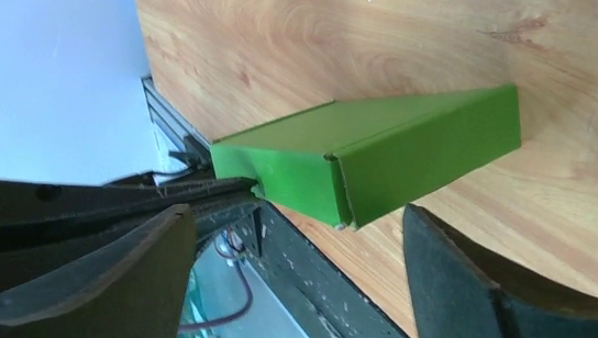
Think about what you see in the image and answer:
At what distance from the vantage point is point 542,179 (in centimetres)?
17.5

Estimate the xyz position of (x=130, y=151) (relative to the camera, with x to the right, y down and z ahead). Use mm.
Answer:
(-283, -29, 789)

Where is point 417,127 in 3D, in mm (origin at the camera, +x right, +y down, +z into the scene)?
(38, -13, 153)

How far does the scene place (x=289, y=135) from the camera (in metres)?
0.198

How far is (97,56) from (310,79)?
51.1cm

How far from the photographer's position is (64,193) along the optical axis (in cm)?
18.3

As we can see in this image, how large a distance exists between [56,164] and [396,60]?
2.189 ft

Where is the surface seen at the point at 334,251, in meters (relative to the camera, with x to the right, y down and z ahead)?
(0.027, 0.062, 0.355)

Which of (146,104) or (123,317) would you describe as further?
(146,104)

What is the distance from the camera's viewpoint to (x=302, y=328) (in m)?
0.458

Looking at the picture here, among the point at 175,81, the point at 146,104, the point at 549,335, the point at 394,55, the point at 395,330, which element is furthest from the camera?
the point at 146,104

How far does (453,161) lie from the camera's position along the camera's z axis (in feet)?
0.530

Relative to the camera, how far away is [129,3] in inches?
26.83

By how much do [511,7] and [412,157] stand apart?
0.065 m

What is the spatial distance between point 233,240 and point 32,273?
1.315 feet

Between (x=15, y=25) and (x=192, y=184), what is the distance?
578 mm

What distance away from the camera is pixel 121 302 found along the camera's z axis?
0.088 metres

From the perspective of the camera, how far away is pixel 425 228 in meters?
0.116

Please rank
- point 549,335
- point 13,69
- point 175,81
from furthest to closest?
point 13,69 > point 175,81 > point 549,335

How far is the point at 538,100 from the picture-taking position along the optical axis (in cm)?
16.6

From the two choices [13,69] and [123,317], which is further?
[13,69]

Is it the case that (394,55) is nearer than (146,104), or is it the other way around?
(394,55)

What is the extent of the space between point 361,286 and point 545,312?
28.1 centimetres
